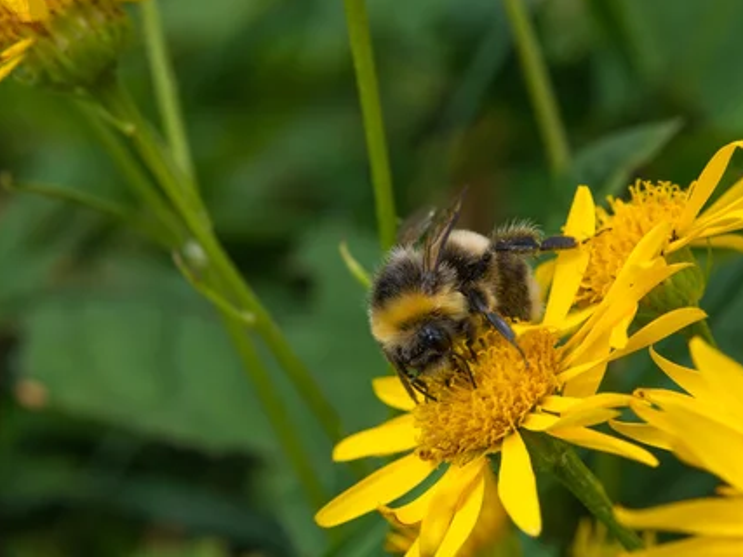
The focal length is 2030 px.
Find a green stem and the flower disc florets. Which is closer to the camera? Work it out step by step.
Green stem: pixel (228, 317), depth ~ 17.0 cm
Flower disc florets: pixel (486, 397), depth ~ 14.7 cm
Depths: 14.7 < 17.0
Answer: flower disc florets
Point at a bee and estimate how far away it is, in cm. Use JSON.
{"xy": [453, 293], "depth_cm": 15.6}
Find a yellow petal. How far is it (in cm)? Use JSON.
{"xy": [374, 491], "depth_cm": 14.8}
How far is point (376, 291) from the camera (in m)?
0.158
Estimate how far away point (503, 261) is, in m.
0.157
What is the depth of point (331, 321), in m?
0.219
